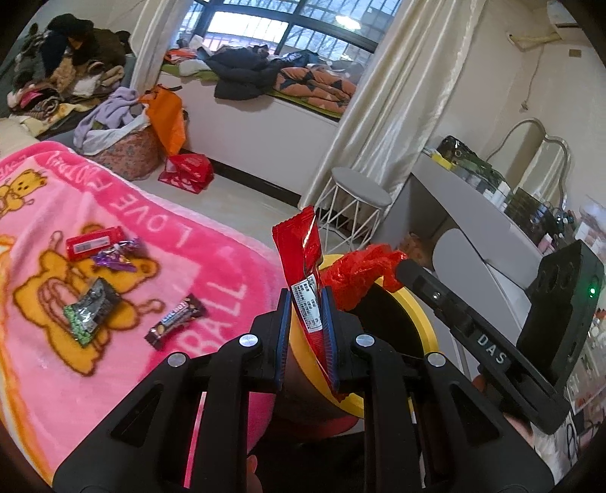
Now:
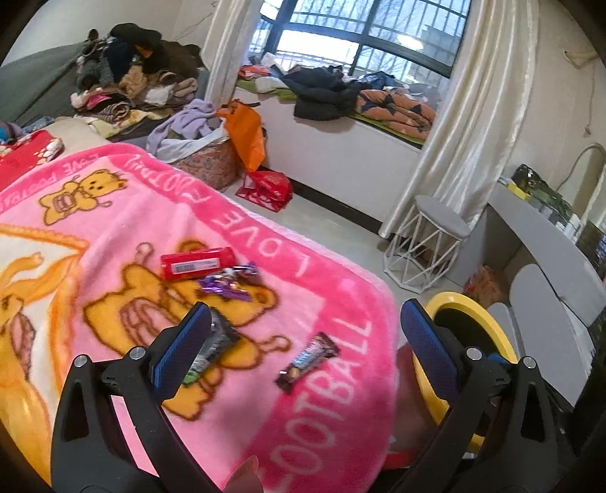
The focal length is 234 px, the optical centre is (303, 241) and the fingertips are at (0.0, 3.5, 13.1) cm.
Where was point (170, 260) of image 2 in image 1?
[72, 242]
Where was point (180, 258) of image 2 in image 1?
[80, 240]
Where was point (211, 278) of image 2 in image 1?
[102, 253]
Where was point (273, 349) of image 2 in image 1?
[149, 311]
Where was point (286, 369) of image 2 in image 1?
[155, 327]
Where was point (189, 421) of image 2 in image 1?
[86, 377]
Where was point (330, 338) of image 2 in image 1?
[199, 300]
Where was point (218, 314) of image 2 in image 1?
[104, 283]
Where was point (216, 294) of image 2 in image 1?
[106, 267]
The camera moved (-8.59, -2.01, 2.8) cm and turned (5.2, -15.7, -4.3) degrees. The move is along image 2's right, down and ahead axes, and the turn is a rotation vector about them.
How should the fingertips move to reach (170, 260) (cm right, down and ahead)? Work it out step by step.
Match in image 1: (72, 242)
Lens distortion: too large to triangulate
Depth by eye ≈ 23.6 cm
Right of the camera ≈ -15.2 cm
Down from the camera ≈ 2.2 cm
From the fingertips = (right, down, depth) - fingertips = (-15.2, 2.2, 23.6) - (0.0, 3.5, 13.1) = (-15.2, -1.3, 10.5) cm
Is that point where the fingertips would close? no
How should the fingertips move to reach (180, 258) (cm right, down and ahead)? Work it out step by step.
Match in image 1: (80, 240)
Lens distortion: too large to triangulate
Depth by eye ≈ 24.3 cm
Right of the camera ≈ -14.1 cm
Down from the camera ≈ 2.0 cm
From the fingertips = (right, down, depth) - fingertips = (-14.1, 2.0, 24.3) - (0.0, 3.5, 13.1) = (-14.1, -1.5, 11.2) cm
Is that point where the fingertips would close? no
